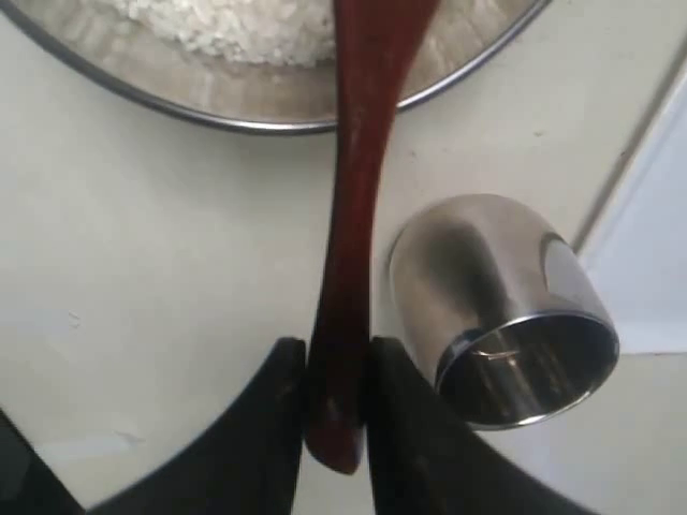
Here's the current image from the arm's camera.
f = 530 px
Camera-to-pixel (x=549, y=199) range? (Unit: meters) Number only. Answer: 0.24
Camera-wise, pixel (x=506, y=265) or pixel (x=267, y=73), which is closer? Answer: pixel (x=267, y=73)
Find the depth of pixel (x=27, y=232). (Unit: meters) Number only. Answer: 0.21
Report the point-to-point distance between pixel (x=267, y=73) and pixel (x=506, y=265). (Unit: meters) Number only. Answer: 0.10
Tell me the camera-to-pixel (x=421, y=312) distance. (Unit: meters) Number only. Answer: 0.20
